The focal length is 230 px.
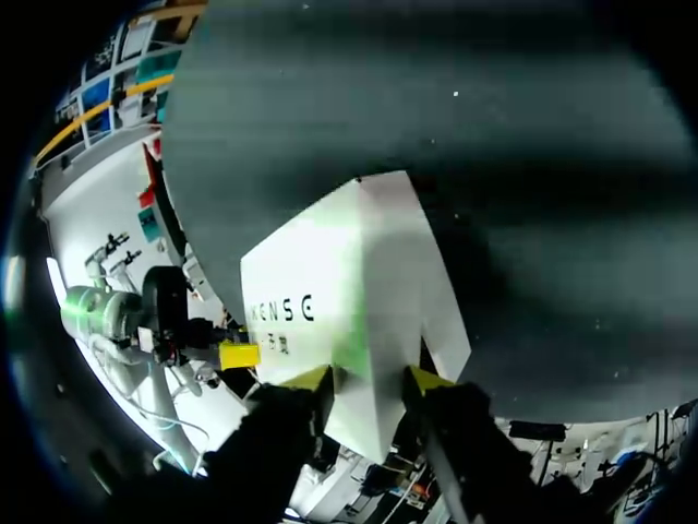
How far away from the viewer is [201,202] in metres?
0.337

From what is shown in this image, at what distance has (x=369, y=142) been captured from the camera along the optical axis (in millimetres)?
121

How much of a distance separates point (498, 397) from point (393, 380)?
149 millimetres

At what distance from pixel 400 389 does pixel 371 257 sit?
7.2 cm

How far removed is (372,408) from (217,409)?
3.436 metres

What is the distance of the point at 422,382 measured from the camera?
8.8 cm

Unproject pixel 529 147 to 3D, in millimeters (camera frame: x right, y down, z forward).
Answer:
(78, -62, 74)

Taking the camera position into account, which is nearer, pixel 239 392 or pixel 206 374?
pixel 206 374

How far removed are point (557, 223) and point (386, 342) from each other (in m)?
0.109

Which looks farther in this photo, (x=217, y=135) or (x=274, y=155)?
(x=217, y=135)

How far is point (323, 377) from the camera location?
9.4 cm

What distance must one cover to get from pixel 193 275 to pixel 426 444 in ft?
9.198

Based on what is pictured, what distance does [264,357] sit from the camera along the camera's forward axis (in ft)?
0.659

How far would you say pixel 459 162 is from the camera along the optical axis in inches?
3.92

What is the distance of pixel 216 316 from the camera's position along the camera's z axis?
8.482ft

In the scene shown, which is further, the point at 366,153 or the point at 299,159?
the point at 299,159

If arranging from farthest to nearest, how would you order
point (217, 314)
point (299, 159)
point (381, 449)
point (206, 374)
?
point (217, 314) → point (206, 374) → point (299, 159) → point (381, 449)

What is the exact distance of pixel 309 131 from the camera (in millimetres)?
138

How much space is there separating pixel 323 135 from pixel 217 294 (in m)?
0.684

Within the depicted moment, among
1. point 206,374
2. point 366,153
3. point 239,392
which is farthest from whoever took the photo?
point 239,392

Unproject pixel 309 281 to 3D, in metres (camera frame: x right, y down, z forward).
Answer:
(-0.032, 0.001, 0.130)

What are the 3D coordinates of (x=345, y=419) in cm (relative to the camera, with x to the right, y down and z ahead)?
(-1.2, 8.6, 12.1)

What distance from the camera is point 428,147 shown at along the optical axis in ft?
0.343
